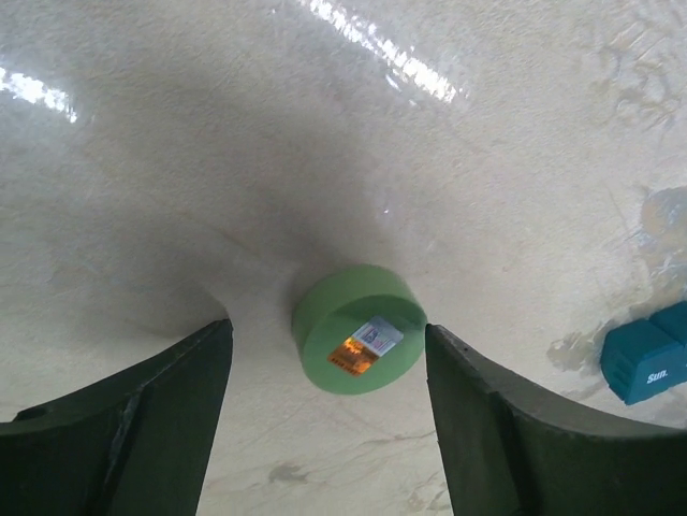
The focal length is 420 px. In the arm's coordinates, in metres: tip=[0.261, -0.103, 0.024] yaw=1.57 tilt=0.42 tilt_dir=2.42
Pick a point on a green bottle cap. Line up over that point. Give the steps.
Green bottle cap: at (359, 325)
Spot straight below the gripper: (327, 330)
Error right in the image: about 0.010 m
Error up in the image: about 0.003 m
Image right, in the arm's axes = (cos(yaw), sin(yaw)) = (cos(1.57), sin(1.57)) = (0.001, 1.000)
Image up, in the arm's axes = (-sin(yaw), cos(yaw)) = (-1.000, 0.001)
Move = error right * image right + error up * image up = 0.010 * (0.001, 1.000) + 0.003 * (-1.000, 0.001) = (-0.003, 0.010) m
Target = tip + move = (0.261, -0.103) + (-0.003, 0.010) = (0.258, -0.093) m
Length of the move = sqrt((-0.003)^2 + 0.010^2) = 0.010 m
Lined up to begin with (within 0.02 m)? 0.010 < 0.02, so yes
